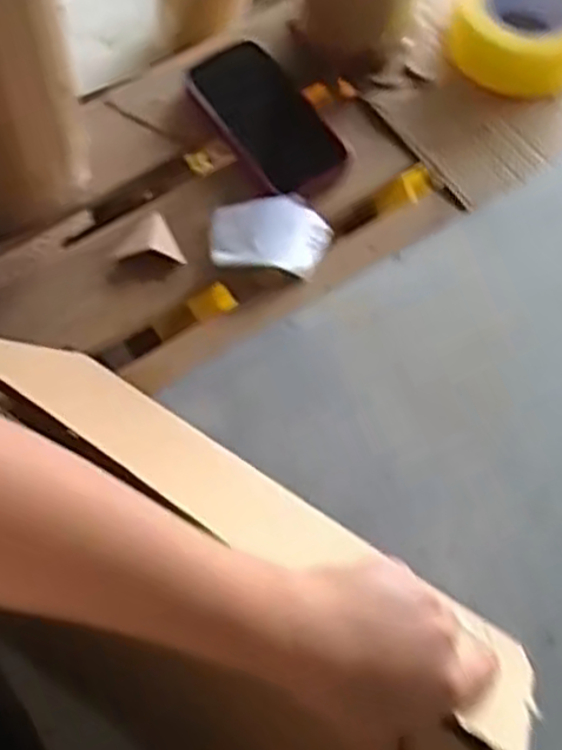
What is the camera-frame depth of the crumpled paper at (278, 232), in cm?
67.6
